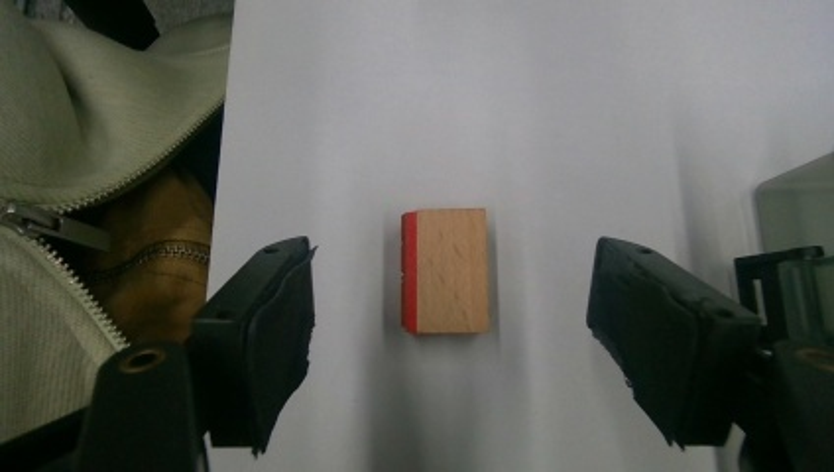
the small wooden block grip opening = 2.5 centimetres
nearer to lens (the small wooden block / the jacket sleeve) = the small wooden block
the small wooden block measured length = 3.5 centimetres
